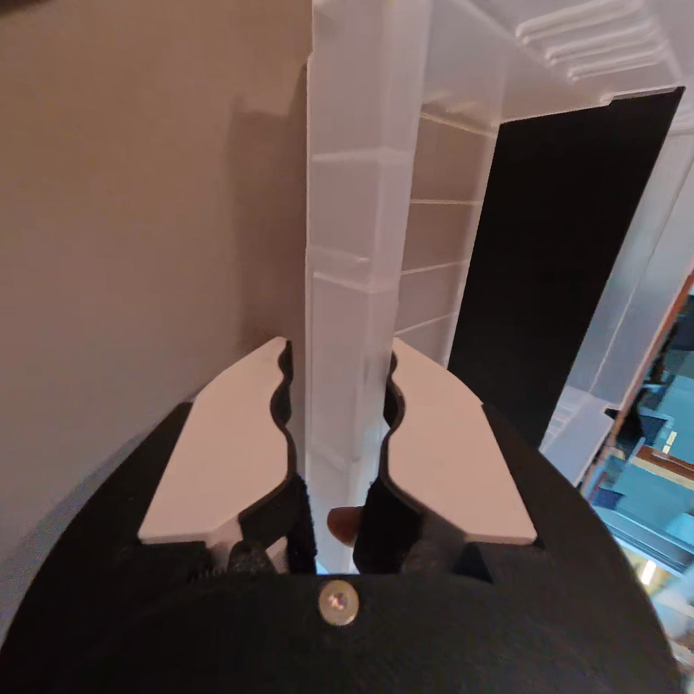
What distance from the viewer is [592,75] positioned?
13.1cm

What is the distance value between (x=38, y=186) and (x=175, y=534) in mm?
82

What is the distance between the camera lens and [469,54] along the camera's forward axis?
0.365ft

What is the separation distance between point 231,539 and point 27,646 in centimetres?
2.9

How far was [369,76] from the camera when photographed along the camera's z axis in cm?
8.4

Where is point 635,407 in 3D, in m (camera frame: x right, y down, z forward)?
(1.734, 0.379, 2.128)

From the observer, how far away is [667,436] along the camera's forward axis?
4.566 metres

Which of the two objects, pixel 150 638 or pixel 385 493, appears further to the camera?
pixel 385 493

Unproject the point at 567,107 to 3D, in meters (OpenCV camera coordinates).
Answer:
(0.100, -0.108, 0.168)

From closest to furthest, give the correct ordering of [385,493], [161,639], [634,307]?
[161,639]
[385,493]
[634,307]

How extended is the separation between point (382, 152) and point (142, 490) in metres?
0.092

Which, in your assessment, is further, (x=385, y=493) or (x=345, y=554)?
(x=345, y=554)

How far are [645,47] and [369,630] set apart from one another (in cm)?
17.0

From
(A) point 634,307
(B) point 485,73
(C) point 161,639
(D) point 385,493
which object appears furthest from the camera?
(A) point 634,307

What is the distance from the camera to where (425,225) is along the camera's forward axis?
18.6 cm

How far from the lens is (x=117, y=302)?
0.096m

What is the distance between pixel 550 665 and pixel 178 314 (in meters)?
0.115

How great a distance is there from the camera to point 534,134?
186mm

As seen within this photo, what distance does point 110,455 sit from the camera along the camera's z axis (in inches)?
4.21

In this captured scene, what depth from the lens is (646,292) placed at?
27.4 centimetres

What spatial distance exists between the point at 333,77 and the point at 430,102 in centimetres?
8.0

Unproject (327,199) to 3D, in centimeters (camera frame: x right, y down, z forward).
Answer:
(-0.6, -4.1, 10.1)
